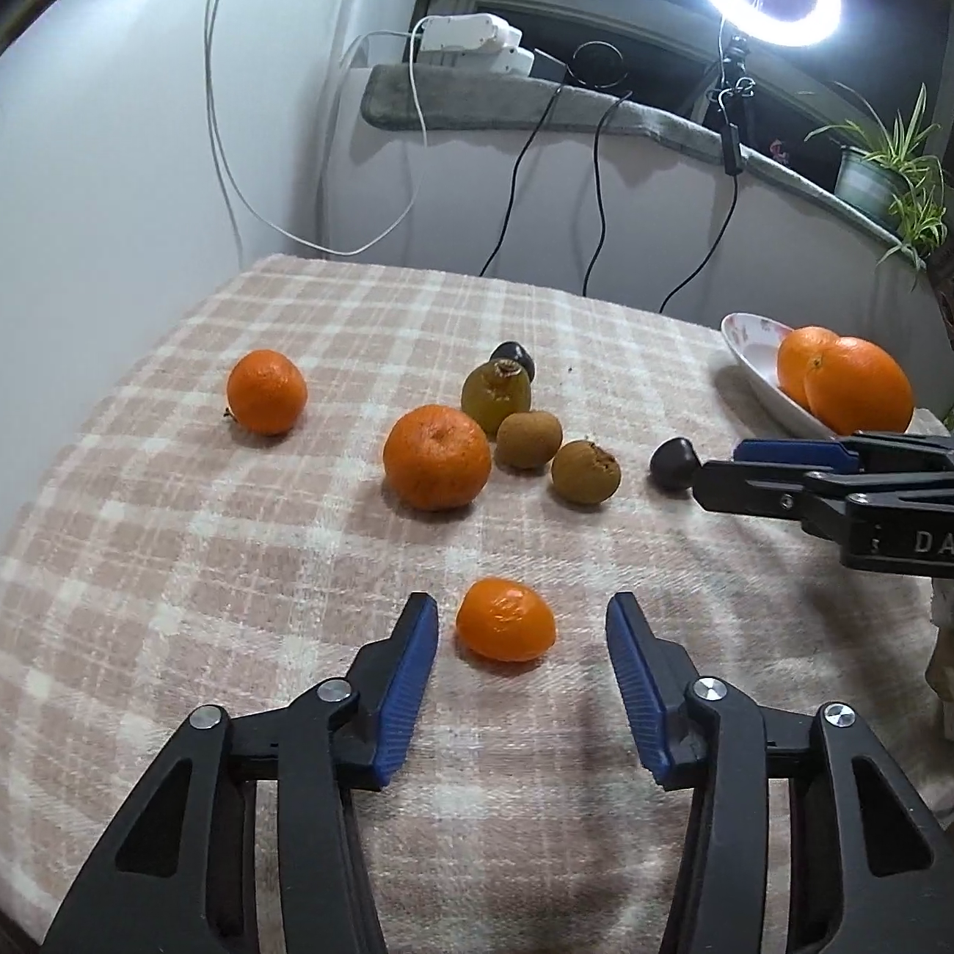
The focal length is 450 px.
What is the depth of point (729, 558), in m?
0.175
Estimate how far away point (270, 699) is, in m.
0.102
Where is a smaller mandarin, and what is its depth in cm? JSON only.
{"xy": [504, 621], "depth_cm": 11.9}
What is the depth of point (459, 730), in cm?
11.0
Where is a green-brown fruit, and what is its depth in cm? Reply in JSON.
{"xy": [529, 439], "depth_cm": 18.2}
